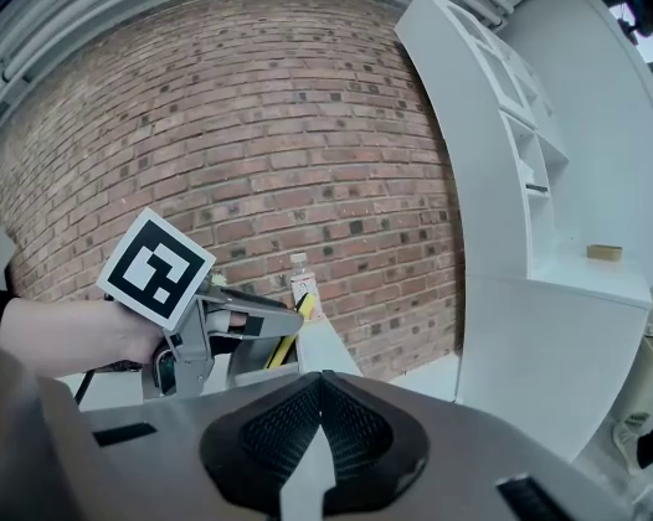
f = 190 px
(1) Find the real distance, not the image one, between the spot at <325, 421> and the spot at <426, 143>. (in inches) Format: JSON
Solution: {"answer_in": 34.1}
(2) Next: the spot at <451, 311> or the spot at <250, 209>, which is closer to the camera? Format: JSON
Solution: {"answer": "spot at <250, 209>"}
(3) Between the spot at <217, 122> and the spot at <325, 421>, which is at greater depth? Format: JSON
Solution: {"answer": "spot at <217, 122>"}
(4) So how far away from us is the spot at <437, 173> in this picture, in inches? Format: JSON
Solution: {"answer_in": 25.4}
